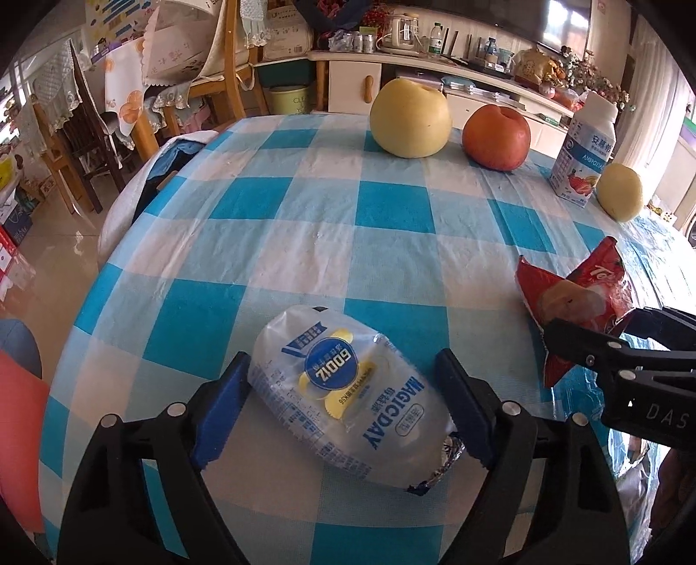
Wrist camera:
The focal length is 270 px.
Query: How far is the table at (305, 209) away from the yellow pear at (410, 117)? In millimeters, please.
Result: 118 millimeters
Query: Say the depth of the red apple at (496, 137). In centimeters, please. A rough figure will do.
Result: 20 centimeters
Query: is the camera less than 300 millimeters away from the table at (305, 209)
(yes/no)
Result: yes
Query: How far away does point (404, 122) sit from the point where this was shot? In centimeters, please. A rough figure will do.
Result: 19 centimeters
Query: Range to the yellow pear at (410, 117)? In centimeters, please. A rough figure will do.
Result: 19 centimeters
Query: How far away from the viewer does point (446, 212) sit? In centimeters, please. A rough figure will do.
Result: 18 centimeters
